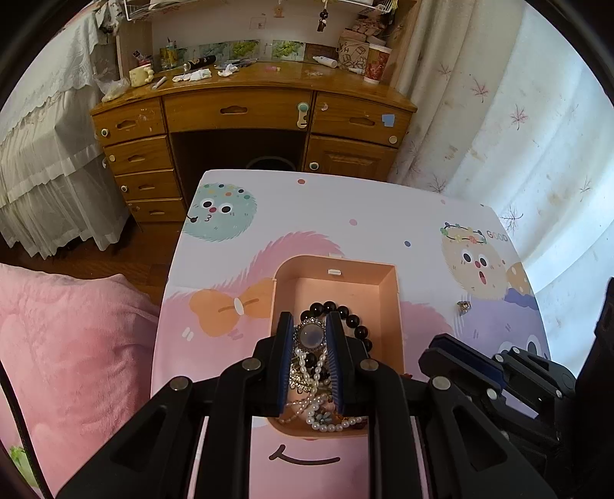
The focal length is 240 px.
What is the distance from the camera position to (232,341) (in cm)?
23.1

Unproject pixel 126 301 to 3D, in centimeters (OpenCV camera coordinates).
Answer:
(-36.5, 8.4, 37.6)

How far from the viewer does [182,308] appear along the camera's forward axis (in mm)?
241

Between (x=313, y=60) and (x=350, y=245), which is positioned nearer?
(x=350, y=245)

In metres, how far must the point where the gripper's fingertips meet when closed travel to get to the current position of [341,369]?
0.056

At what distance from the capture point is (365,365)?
0.251 ft

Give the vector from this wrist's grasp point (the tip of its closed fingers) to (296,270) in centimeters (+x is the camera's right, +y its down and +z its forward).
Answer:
(-1.0, -2.4, 13.0)

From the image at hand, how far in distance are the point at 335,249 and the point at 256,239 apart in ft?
0.343

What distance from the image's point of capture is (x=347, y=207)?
0.361 meters

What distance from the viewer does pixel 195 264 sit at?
27.4cm

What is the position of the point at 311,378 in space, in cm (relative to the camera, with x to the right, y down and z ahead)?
(0.5, 10.4, 19.0)

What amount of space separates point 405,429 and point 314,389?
0.156 meters

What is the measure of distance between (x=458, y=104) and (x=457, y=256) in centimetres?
44.7

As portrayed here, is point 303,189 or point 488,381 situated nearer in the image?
point 488,381

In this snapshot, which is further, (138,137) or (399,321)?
(138,137)

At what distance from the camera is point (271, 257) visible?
0.964 ft

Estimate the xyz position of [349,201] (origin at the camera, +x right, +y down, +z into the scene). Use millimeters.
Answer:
(70, -95, 370)

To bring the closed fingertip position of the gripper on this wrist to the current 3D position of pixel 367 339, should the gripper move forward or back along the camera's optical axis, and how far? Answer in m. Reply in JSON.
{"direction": "forward", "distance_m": 0.109}

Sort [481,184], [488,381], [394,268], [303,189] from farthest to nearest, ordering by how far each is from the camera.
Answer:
1. [481,184]
2. [303,189]
3. [394,268]
4. [488,381]

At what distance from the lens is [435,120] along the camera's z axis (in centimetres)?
54.5

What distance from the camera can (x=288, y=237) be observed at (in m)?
0.315

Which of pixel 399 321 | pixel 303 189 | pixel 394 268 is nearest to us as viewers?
pixel 399 321

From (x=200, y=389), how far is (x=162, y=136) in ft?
2.888

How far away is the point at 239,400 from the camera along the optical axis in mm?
60

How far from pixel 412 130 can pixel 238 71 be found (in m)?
0.646

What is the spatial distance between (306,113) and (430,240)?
55.6 cm

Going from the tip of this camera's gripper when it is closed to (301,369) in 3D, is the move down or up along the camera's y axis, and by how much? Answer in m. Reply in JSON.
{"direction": "down", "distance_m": 0.062}
